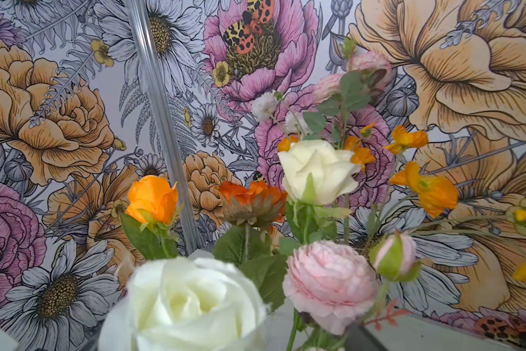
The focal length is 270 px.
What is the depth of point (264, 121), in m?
0.69
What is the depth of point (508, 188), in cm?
45.5
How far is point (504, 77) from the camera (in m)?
0.41
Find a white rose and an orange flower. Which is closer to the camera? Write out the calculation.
White rose: at (312, 157), depth ≈ 25.2 cm
Orange flower: at (152, 196), depth ≈ 30.6 cm
Comparison: 25.2 < 30.6
Answer: white rose
